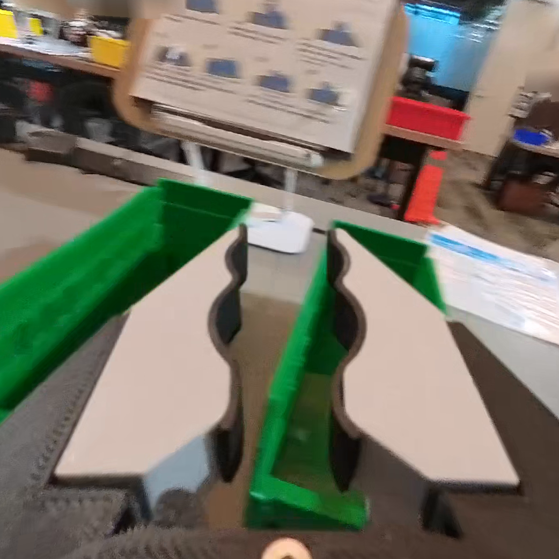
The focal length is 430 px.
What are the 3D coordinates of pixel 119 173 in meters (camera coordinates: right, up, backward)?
(-0.272, 0.183, -0.739)

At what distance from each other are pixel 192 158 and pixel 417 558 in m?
0.617

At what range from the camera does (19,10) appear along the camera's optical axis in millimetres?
1958

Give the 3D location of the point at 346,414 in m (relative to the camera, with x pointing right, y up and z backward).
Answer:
(0.011, -0.023, -0.073)

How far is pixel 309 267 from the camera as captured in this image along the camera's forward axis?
57.3 cm

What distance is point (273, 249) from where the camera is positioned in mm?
595

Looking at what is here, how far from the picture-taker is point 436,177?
3250 mm

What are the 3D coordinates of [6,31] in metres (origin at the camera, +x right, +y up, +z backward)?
(-1.308, 1.191, -2.072)

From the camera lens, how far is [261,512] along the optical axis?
0.731 feet

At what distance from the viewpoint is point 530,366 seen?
0.470 m

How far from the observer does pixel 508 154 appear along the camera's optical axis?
14.966 ft

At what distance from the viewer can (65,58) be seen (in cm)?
187.1

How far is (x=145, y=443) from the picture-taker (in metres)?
0.069
